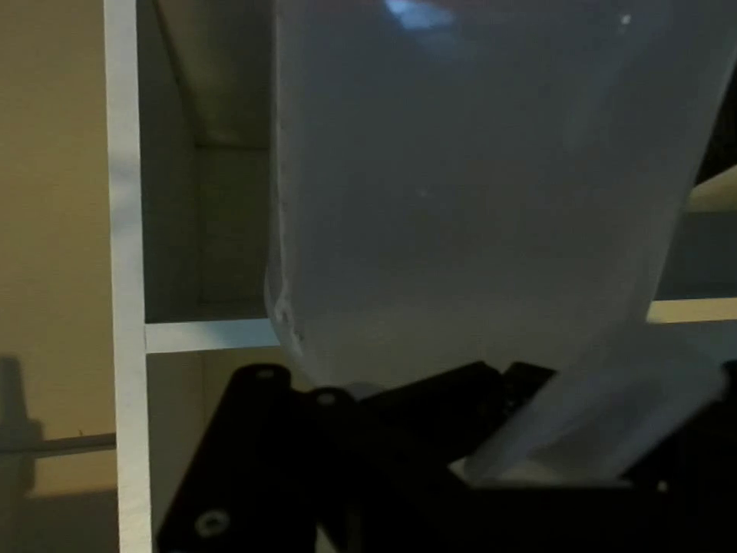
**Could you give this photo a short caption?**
Gripper and translucent item by shelves

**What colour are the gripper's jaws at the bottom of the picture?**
The gripper's jaws are black.

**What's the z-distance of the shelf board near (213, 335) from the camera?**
approx. 25.5 cm

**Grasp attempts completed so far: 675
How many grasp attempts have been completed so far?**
675 grasp attempts

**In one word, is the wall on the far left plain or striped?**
Plain

